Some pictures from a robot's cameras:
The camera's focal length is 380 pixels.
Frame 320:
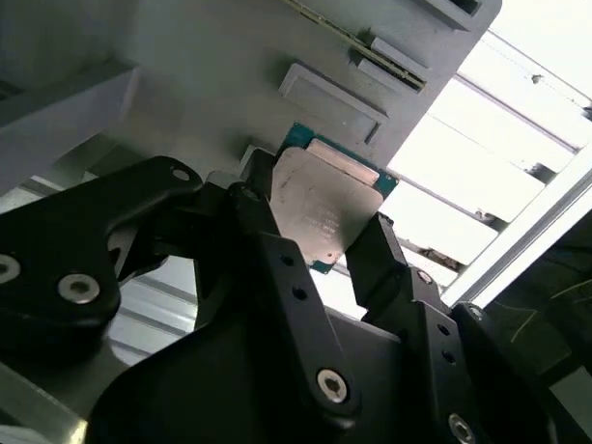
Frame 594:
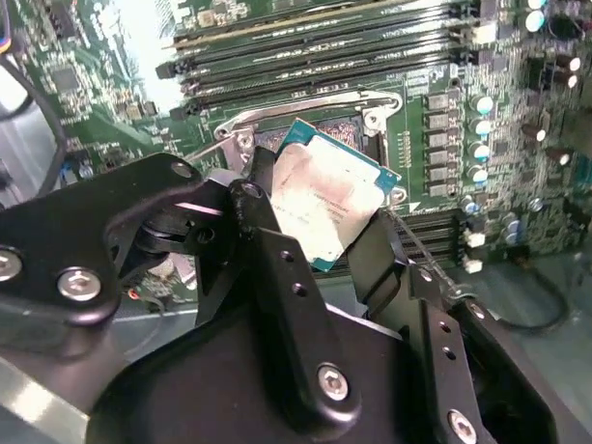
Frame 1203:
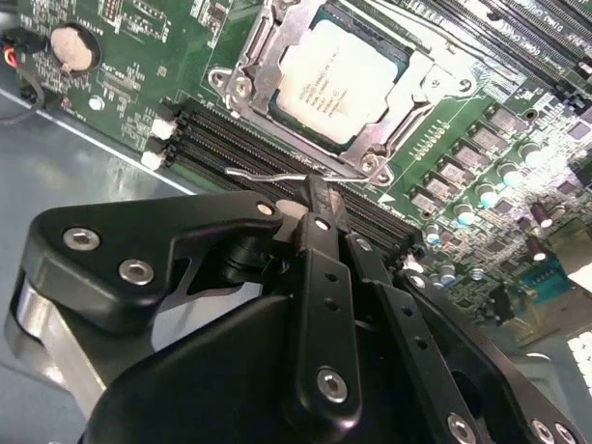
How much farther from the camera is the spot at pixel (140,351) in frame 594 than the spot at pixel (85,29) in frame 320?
6.6 centimeters.
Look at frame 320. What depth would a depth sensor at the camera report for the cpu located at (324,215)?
About 15.0 centimeters.
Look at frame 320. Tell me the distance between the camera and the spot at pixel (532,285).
About 127.7 centimeters.
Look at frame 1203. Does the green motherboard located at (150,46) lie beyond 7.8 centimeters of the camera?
Yep.
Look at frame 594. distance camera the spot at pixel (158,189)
About 9.4 centimeters.
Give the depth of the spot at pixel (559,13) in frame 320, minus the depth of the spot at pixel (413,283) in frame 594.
6.7 centimeters.
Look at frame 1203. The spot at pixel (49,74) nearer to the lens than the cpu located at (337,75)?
Nope.
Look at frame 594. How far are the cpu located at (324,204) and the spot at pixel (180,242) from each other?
About 5.9 centimeters.
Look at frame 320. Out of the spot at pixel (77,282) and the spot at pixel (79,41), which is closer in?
The spot at pixel (77,282).
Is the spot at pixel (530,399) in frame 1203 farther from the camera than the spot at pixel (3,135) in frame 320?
Nope.
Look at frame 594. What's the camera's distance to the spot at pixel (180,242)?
About 11.3 centimeters.
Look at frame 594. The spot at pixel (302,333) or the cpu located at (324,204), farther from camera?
The cpu located at (324,204).
